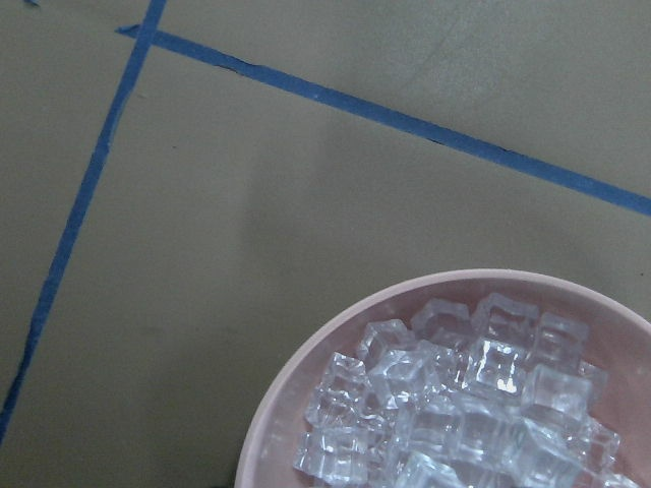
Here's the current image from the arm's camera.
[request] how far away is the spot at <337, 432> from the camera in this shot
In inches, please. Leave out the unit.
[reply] 9.2
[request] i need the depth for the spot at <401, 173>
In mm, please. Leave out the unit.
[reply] 286
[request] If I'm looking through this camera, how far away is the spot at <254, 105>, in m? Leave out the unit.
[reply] 0.290
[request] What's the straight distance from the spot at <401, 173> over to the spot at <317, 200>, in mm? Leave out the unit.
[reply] 53
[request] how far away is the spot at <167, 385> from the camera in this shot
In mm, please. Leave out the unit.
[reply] 292
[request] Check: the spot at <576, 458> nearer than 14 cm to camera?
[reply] No
